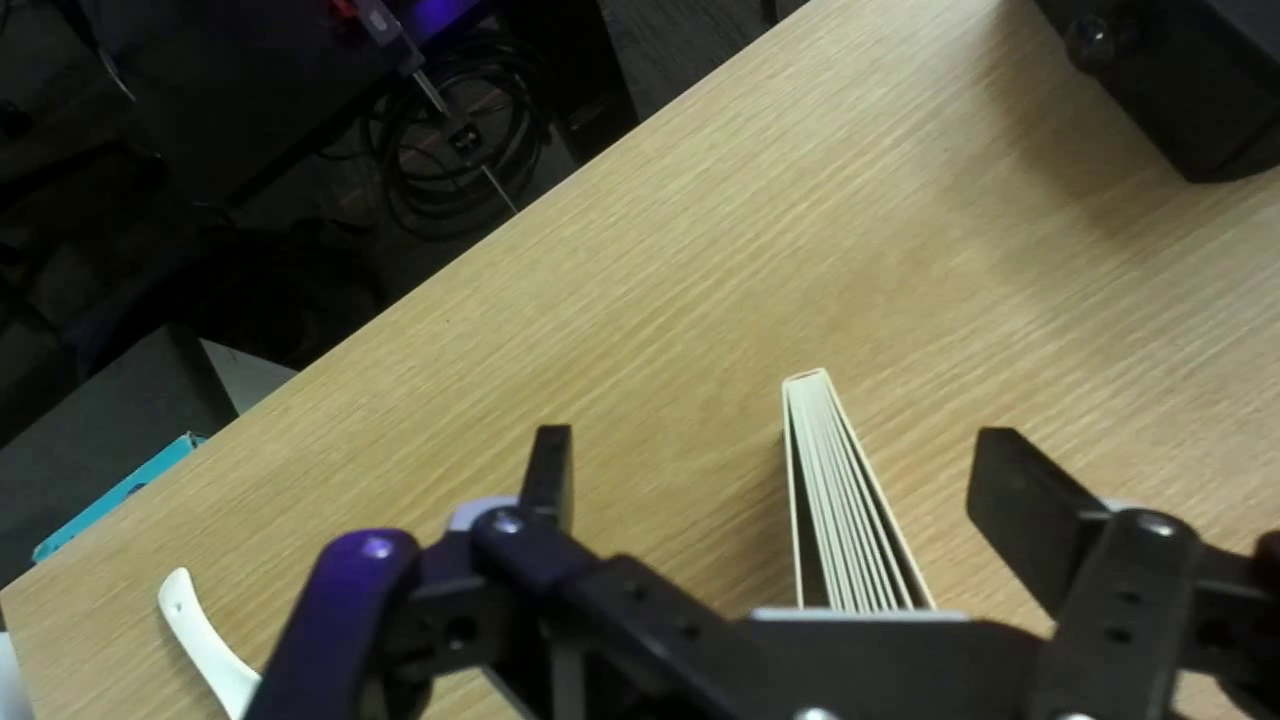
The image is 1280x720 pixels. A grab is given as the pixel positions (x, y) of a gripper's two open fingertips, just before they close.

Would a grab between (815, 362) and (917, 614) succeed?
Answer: Yes

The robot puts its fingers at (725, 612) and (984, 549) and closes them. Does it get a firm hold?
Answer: Yes

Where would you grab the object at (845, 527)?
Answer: [[753, 517], [901, 470]]

